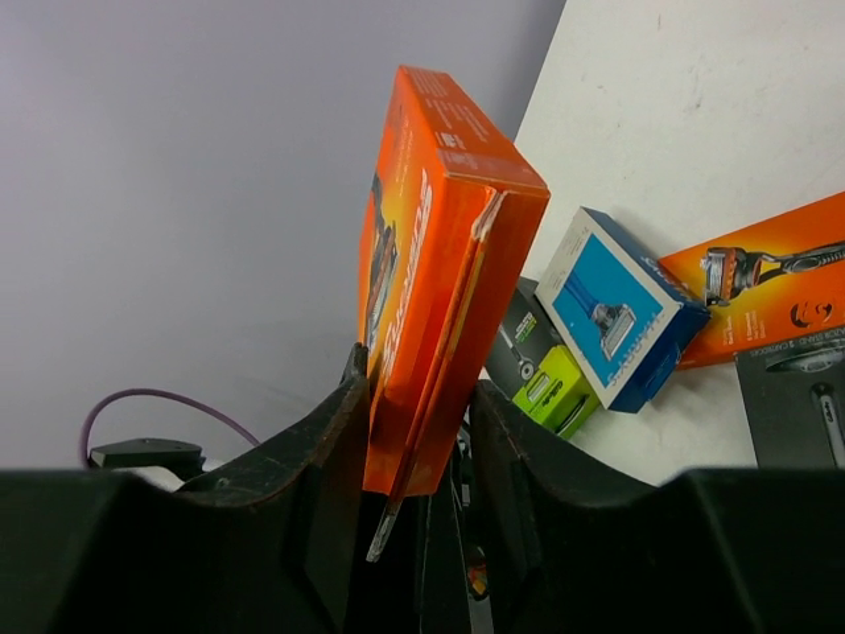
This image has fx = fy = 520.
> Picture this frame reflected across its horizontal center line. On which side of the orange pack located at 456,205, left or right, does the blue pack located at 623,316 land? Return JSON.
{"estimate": "right"}
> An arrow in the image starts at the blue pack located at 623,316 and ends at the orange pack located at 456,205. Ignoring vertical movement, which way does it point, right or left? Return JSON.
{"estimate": "left"}
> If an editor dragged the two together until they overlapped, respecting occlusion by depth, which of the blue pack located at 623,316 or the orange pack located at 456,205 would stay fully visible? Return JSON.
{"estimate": "the orange pack"}
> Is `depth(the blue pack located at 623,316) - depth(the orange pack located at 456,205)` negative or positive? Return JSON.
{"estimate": "positive"}
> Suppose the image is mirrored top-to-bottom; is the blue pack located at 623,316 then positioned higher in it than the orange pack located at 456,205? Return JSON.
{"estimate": "yes"}
